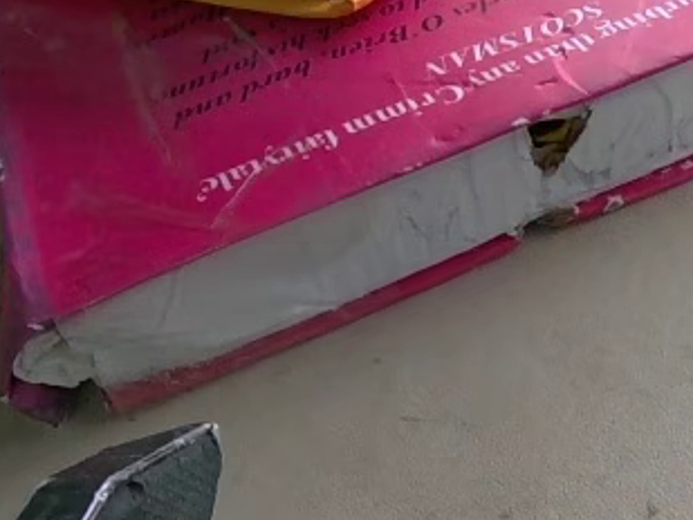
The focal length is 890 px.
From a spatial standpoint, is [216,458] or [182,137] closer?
[216,458]

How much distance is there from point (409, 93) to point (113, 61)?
6.0 cm

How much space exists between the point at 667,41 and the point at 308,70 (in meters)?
0.064

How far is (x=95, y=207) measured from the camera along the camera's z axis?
0.498 feet

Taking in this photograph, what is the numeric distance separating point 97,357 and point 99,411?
0.016m

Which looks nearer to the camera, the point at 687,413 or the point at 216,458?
the point at 216,458

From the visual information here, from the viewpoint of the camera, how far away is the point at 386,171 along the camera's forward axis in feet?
0.475

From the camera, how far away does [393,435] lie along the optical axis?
0.145 metres

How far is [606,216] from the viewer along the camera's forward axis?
0.556ft

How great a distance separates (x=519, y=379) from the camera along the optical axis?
0.148 meters

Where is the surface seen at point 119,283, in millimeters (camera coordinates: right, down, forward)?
(-34, 4, 139)

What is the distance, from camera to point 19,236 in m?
0.150

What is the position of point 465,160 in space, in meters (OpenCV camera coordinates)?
(0.020, -0.017, 0.150)

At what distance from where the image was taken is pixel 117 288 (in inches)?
5.48

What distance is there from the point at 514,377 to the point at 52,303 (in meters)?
0.074

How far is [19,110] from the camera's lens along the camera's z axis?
0.571 feet

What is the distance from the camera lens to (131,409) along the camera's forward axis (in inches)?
6.19

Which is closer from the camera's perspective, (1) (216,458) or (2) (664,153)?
(1) (216,458)

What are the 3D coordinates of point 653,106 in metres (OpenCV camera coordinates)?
(0.055, -0.028, 0.156)

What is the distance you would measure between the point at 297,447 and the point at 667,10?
0.102m
